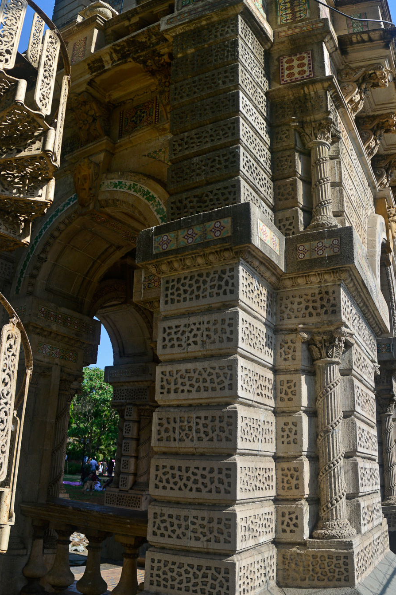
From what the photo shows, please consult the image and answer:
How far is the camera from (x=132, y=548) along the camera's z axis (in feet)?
19.0

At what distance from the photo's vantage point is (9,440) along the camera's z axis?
15.0ft

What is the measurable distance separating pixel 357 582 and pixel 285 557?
642mm

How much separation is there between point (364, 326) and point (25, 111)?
439 centimetres

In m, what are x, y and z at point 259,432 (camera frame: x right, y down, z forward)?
(0.53, 1.15, 4.52)

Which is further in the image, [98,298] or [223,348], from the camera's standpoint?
[98,298]

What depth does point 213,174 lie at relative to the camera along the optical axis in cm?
517

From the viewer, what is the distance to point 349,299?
5.46m

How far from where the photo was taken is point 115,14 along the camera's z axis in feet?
26.3

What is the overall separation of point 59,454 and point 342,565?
183 inches

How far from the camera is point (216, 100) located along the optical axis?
5428mm

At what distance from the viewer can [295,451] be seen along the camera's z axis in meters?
4.73

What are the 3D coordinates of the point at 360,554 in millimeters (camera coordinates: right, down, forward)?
(1471, 2318, 4744)

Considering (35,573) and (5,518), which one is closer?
(5,518)

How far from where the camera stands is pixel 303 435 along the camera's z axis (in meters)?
4.75

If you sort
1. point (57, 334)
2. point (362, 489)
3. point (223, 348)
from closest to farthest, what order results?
point (223, 348) → point (362, 489) → point (57, 334)

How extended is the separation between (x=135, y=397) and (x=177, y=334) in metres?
7.45

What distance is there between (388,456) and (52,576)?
5.64 metres

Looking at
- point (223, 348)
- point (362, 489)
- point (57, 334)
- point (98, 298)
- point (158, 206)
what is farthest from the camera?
point (98, 298)

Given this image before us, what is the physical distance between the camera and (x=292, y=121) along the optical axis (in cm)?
586

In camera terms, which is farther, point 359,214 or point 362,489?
point 359,214

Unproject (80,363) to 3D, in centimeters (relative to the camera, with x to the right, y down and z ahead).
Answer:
(-184, 103, 843)

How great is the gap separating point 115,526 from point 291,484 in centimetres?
225
